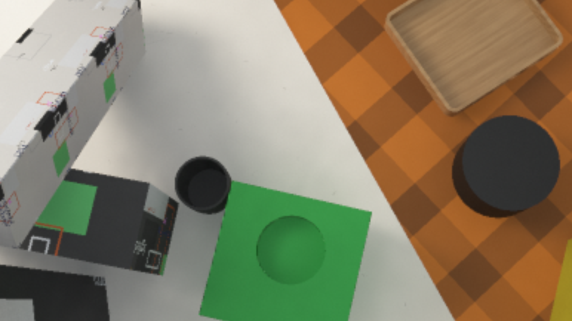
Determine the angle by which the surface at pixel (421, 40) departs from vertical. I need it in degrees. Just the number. 90
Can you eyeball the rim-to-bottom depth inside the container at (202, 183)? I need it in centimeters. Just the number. 2.4
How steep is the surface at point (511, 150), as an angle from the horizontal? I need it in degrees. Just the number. 0
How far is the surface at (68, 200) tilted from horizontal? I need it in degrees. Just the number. 0
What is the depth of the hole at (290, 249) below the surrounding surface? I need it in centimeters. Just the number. 0.7
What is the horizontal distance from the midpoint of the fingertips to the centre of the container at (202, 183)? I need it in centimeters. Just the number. 11.3
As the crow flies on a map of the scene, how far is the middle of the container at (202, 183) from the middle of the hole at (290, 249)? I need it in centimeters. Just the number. 6.5
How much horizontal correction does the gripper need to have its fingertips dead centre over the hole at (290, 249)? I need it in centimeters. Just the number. 5.1
